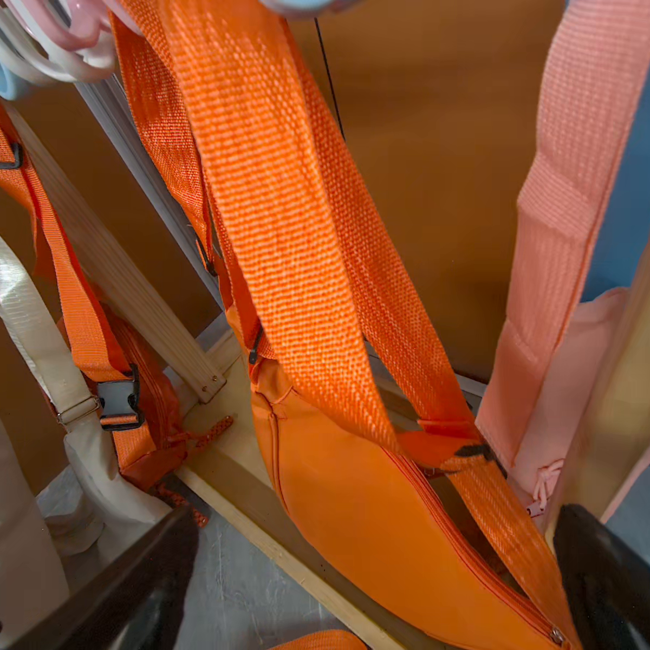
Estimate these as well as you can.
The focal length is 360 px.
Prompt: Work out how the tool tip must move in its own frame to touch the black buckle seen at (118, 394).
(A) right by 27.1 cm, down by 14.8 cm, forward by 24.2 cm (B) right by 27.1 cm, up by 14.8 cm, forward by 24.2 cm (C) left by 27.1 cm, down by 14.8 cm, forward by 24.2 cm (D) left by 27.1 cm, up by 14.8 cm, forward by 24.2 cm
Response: (C) left by 27.1 cm, down by 14.8 cm, forward by 24.2 cm

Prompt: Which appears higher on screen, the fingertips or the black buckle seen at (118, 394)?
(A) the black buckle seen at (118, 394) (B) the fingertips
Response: (A) the black buckle seen at (118, 394)

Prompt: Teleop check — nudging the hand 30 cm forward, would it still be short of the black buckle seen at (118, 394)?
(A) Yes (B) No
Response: (B) No

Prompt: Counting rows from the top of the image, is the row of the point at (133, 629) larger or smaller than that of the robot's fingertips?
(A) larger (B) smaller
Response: (A) larger

